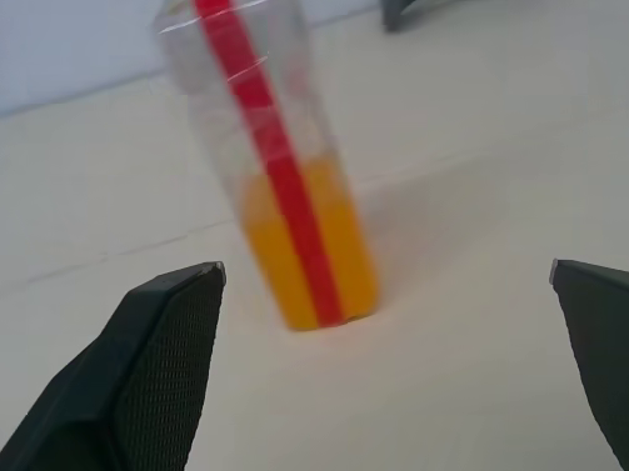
[request] What's the distance from my viewpoint to the surface at (274,178)?
[reply] 170 mm
[request] Please identify which of the surface at (335,325) and the bottle near (265,146) is nearest the camera.
[reply] the bottle near (265,146)
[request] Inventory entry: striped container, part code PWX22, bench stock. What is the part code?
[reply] PWX22
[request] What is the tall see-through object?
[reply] A clear cup or bottle
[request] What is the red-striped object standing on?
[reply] A whitish flat surface
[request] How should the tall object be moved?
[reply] Grip it gently by the sides and keep it upright so nothing spills.
